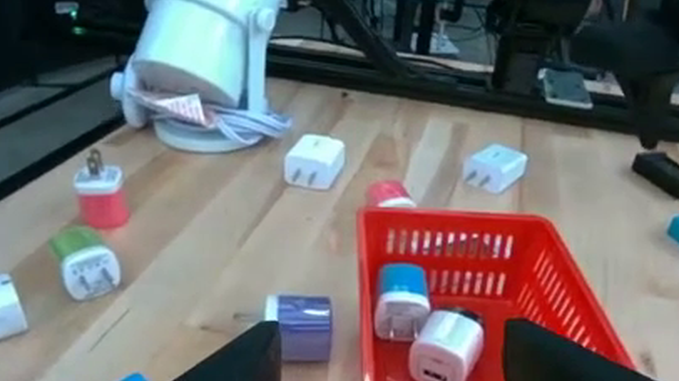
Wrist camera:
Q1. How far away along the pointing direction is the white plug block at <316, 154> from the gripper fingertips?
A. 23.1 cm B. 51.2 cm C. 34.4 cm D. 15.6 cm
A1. C.

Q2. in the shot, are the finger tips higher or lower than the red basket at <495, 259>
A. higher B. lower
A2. B.

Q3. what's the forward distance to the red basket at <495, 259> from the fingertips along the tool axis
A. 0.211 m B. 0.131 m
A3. A.

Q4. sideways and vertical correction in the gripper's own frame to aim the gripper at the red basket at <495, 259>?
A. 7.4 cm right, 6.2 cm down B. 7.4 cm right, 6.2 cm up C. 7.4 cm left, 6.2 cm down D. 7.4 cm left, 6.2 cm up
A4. A.

